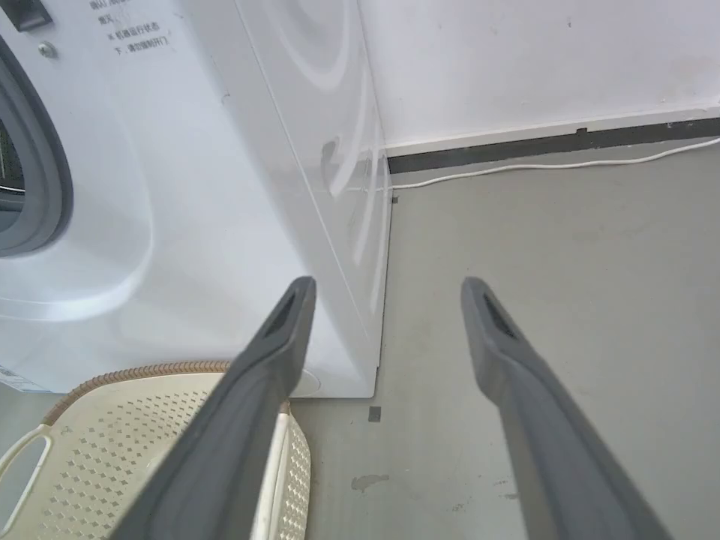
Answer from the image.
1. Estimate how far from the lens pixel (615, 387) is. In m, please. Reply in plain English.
The estimated depth of pixel (615, 387) from the camera is 0.438 m.
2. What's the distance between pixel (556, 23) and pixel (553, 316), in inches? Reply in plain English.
As the crow flies, pixel (556, 23) to pixel (553, 316) is 18.9 in.
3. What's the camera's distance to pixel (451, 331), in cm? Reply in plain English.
The z-distance from the camera to pixel (451, 331) is 54.5 cm.
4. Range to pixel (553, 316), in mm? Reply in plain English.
Looking through the camera, pixel (553, 316) is about 520 mm away.
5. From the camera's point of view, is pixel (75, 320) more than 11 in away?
Yes
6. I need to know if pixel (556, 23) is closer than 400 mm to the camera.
No
